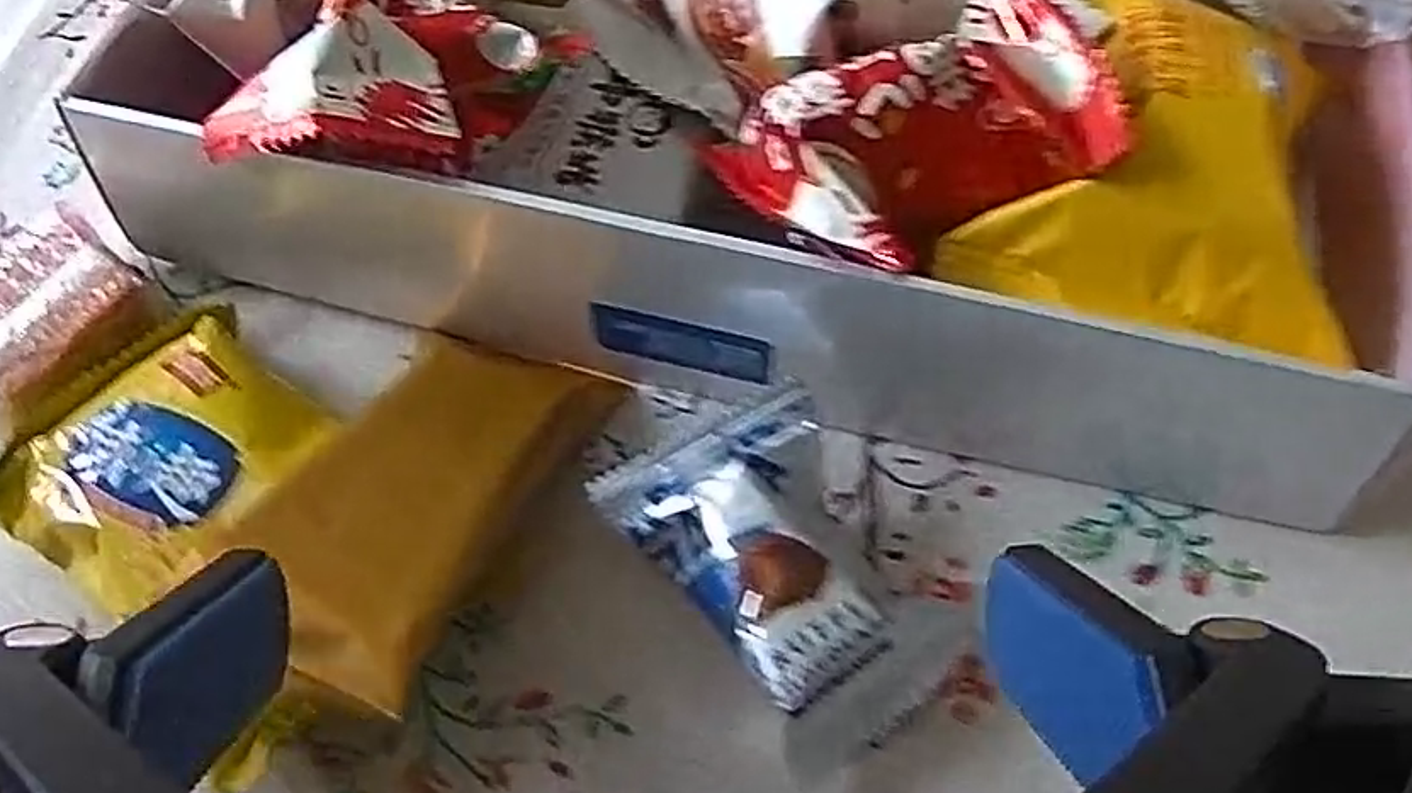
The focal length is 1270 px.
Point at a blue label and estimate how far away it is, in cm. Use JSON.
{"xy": [660, 338], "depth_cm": 21.5}
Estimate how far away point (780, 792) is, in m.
0.183
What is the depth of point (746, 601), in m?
0.186
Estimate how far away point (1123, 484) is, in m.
0.209
